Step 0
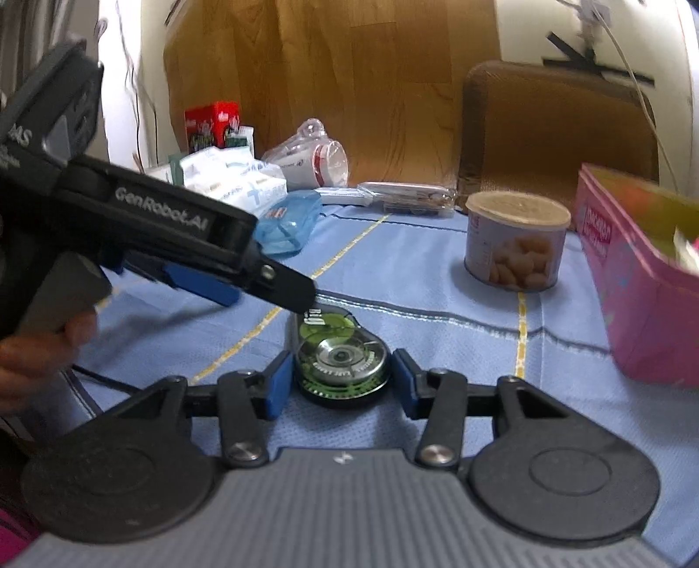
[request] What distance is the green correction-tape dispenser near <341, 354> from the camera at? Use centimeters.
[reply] 13.6
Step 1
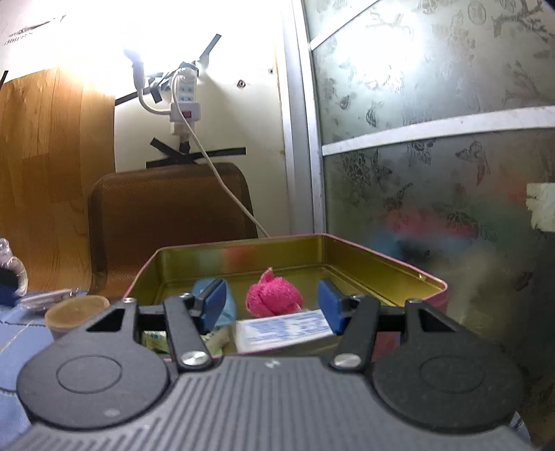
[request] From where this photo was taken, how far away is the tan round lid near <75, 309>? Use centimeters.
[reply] 21.3
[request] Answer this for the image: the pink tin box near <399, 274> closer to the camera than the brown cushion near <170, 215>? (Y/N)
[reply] Y
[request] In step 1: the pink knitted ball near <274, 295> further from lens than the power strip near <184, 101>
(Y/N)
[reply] N
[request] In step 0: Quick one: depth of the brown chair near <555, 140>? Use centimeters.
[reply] 39.1
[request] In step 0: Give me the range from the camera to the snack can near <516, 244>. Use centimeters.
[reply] 19.4
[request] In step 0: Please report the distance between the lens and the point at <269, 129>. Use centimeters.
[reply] 62.4
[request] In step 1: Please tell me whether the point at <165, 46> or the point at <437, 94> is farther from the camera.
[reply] point at <165, 46>
